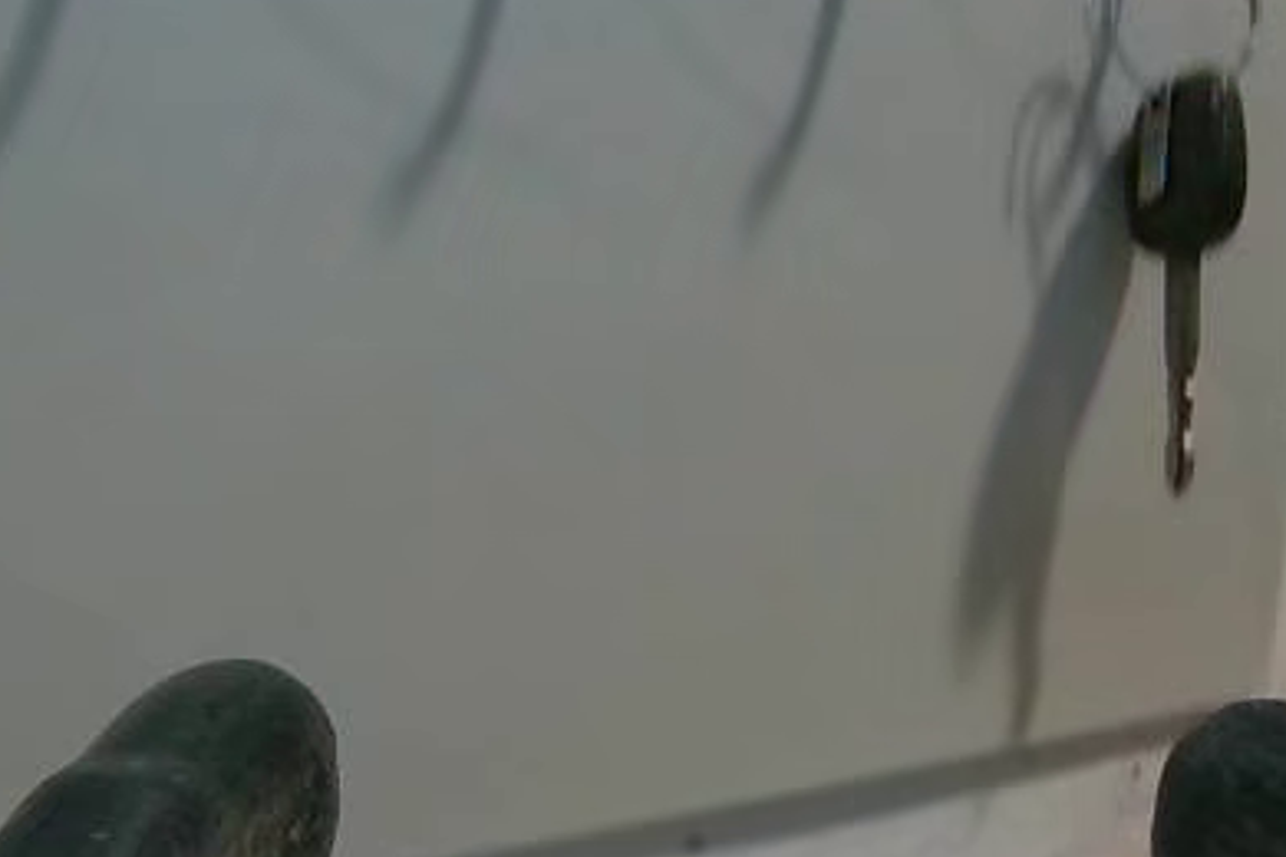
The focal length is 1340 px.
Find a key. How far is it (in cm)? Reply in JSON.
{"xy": [1188, 153], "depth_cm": 24.5}
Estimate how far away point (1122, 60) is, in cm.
25.8
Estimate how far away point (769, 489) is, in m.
0.252
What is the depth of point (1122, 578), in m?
0.294
